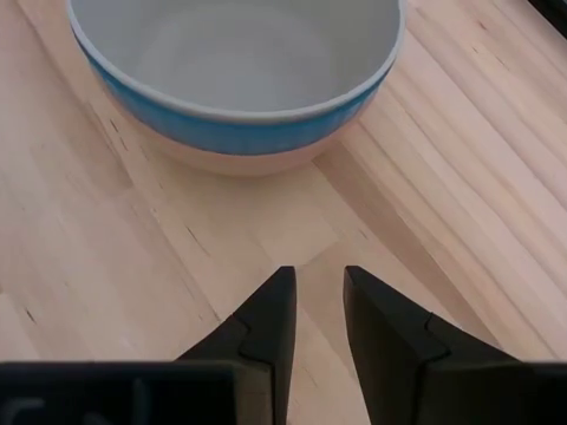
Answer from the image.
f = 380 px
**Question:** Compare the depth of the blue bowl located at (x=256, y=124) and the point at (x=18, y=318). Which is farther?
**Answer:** the point at (x=18, y=318)

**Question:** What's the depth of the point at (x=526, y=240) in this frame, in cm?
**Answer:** About 26.9 cm.

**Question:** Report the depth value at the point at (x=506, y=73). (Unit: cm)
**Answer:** Roughly 31.8 cm from the viewpoint.

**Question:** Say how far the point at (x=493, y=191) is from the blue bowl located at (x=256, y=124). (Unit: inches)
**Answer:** About 7.8 in apart.

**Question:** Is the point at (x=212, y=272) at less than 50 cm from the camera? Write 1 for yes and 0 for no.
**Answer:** 1

